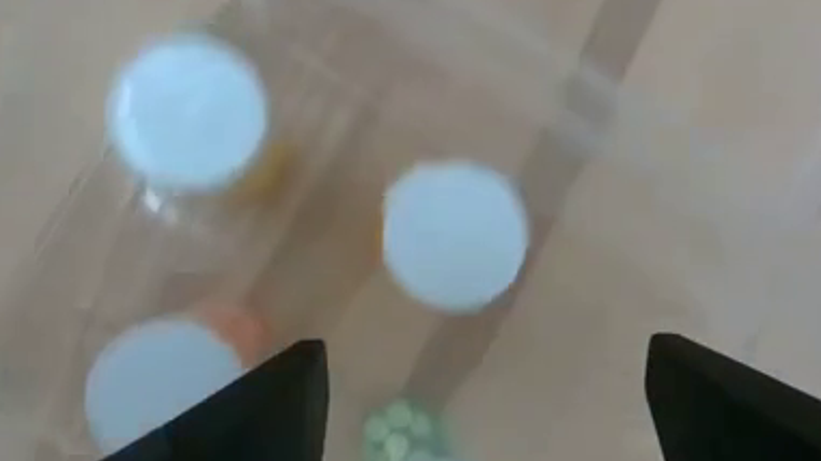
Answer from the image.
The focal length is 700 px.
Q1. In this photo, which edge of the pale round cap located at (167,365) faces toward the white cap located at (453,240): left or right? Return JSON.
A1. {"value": "right"}

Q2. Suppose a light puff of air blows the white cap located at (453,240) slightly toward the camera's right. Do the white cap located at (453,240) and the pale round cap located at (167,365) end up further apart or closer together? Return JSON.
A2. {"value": "further apart"}

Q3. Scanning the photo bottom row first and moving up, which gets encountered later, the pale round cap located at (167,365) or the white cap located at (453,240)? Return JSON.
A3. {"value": "the white cap"}

